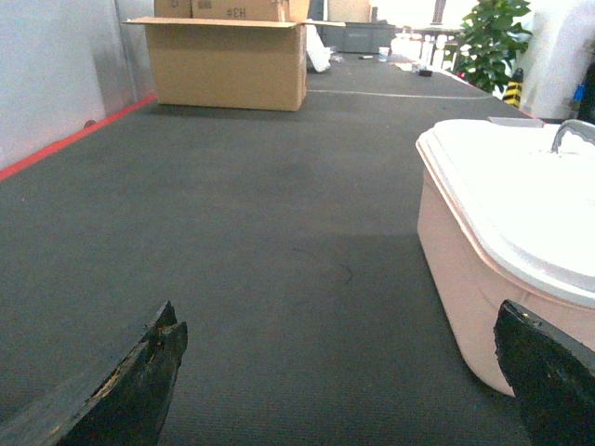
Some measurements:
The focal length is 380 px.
Input: Which is the far one, point [235, 164] or point [209, 128]?
A. point [235, 164]
B. point [209, 128]
Output: B.
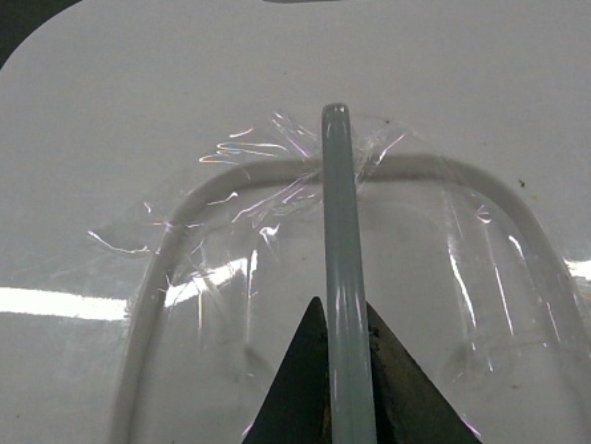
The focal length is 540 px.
Input: Which is the far one, point [507, 273] or point [583, 141]?
A. point [583, 141]
B. point [507, 273]
Output: A.
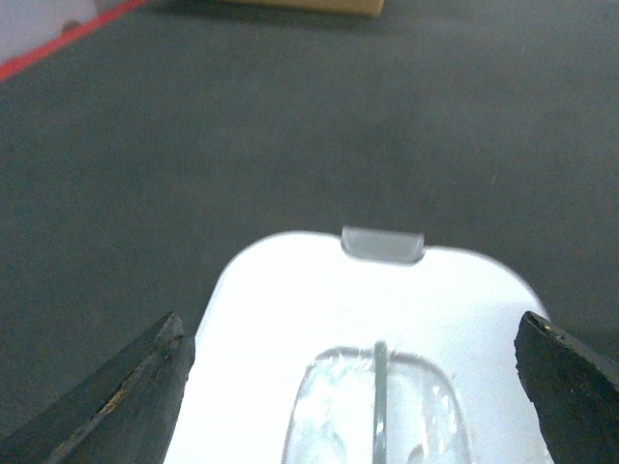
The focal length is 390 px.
Input: Which is the far one, point [9, 258] or point [309, 292]?
A. point [309, 292]
B. point [9, 258]
Output: B.
